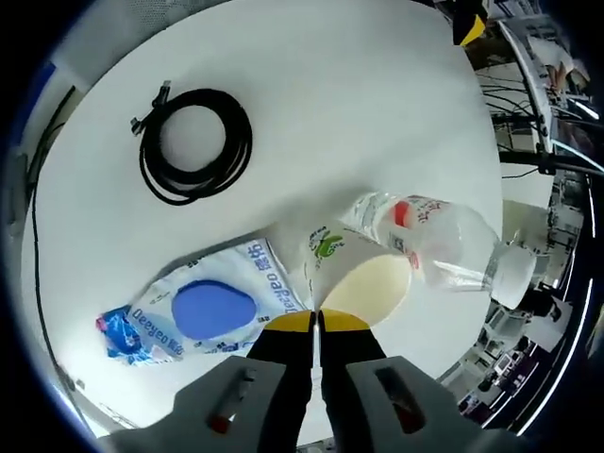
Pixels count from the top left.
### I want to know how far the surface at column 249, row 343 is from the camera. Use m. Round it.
0.20 metres

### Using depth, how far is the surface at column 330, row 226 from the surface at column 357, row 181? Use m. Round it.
0.07 metres

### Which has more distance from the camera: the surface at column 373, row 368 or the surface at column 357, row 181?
the surface at column 357, row 181

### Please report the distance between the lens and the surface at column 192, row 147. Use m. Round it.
0.15 metres

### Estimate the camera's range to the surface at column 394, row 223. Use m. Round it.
0.13 metres

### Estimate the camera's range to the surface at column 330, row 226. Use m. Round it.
0.17 metres

